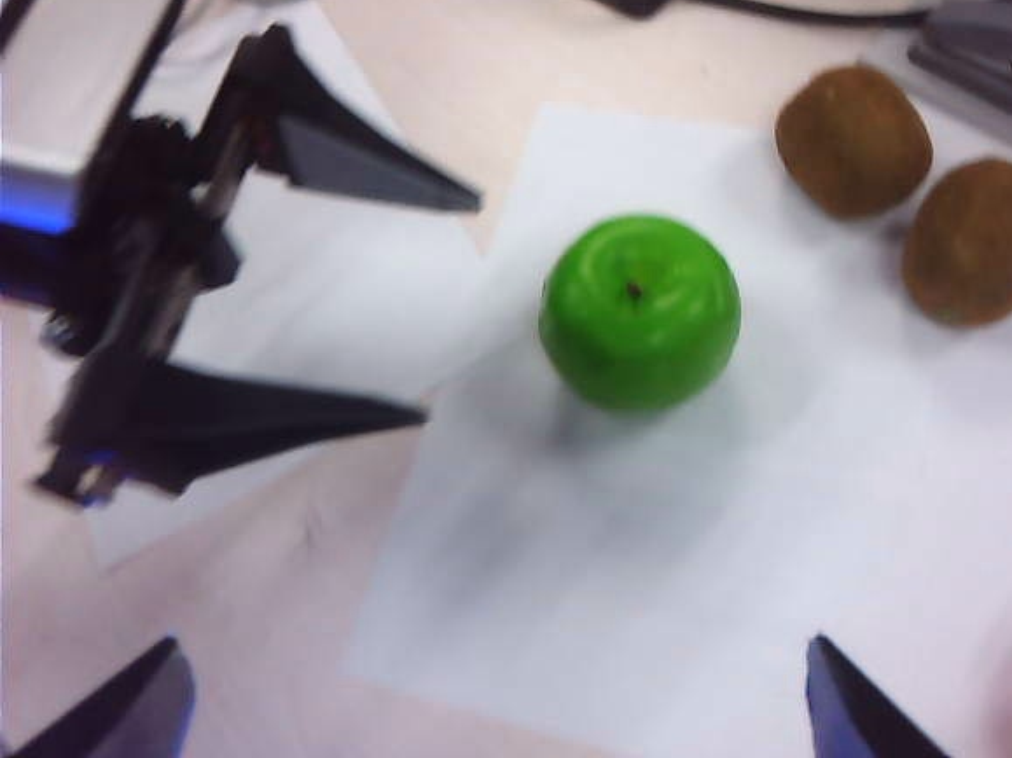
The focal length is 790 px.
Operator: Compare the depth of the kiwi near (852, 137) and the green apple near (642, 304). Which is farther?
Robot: The kiwi
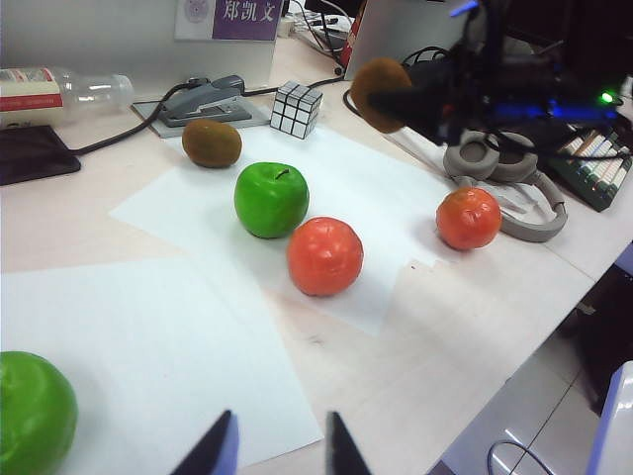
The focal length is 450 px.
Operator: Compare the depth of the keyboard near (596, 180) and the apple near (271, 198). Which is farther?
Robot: The keyboard
